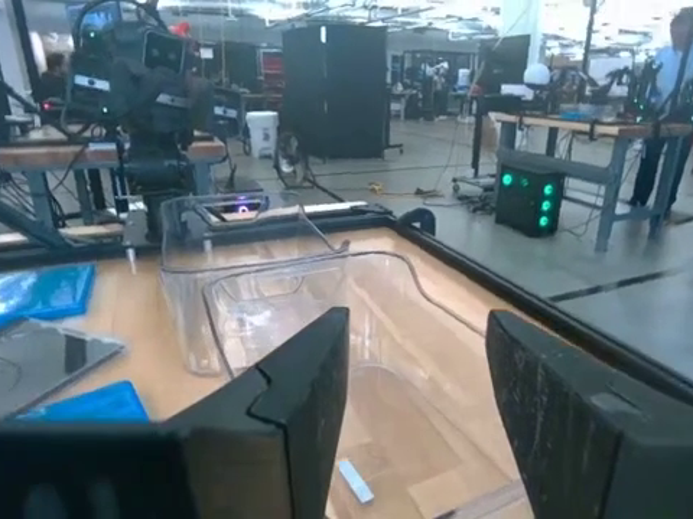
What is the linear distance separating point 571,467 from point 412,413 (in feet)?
1.065

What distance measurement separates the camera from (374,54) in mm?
3476

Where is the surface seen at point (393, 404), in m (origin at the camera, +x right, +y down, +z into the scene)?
(0.039, 0.121, 0.388)

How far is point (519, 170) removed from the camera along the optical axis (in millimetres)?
2856

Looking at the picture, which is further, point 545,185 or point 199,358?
point 545,185

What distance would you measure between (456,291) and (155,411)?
0.382 m

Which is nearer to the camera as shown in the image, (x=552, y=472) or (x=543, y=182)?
(x=552, y=472)

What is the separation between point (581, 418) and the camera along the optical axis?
0.064m

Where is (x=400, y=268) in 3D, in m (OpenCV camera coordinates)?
(0.080, 0.014, 0.687)

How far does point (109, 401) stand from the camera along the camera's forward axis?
1.257 feet

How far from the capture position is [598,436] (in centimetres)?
6.0

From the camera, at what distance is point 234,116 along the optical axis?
61.7 centimetres

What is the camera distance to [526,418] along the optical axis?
0.272 ft

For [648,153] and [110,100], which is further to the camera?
[648,153]

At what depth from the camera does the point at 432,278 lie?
651mm

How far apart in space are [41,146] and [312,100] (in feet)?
8.060

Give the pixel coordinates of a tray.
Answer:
(303,304)

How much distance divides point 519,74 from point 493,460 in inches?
108.33
